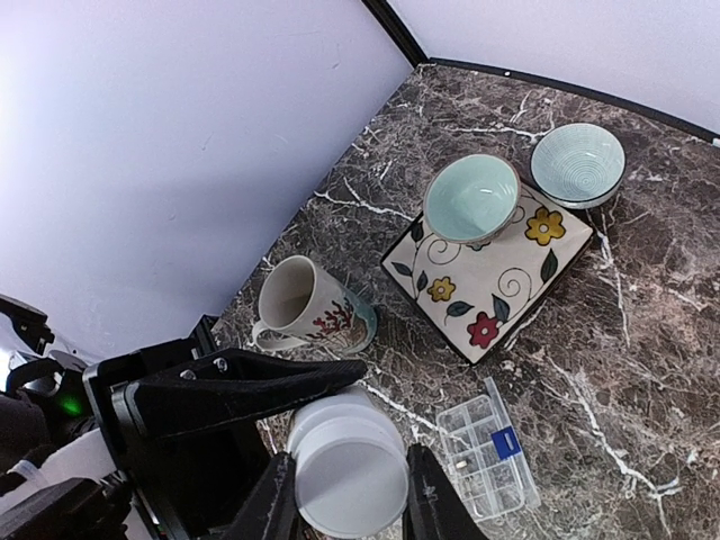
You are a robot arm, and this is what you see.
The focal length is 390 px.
Need to know the nearer one: the spot at (511, 478) or the spot at (377, 492).
The spot at (377, 492).

Please give distance of the spot at (347, 196) from the spot at (534, 178).
About 34.9 centimetres.

Does the gap between the lens and the spot at (474, 111) exceed 20 centimetres?
Yep.

Looking from the camera, how much further away is the spot at (197, 80) than the spot at (336, 331)?
About 10.9 centimetres.

is the camera less than 100 centimetres away from the spot at (347, 196)
Yep.

Looking at this photo, what's the depth of the spot at (534, 178)?
About 38.5 centimetres.

Please determine how far apart the spot at (474, 111) and the spot at (511, 478) are.
About 52.1 centimetres.

Measure the straight-line distance from the spot at (336, 331) to the spot at (197, 80).
About 47.4 centimetres.

